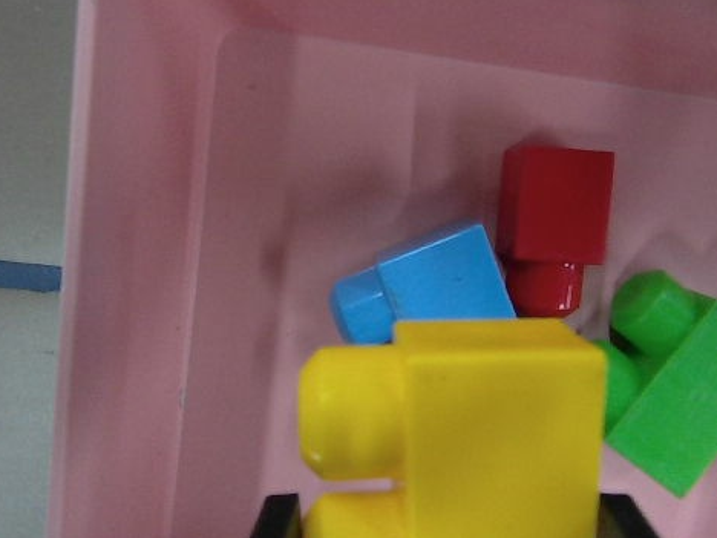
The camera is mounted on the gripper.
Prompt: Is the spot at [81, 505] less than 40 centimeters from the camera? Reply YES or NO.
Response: YES

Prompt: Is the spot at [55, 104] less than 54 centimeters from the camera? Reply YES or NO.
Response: YES

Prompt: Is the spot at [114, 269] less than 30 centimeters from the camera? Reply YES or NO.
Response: YES

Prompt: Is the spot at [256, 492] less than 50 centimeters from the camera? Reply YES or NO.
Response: YES

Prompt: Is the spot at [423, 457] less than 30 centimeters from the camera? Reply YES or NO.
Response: YES

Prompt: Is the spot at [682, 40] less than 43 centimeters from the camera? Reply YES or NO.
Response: YES

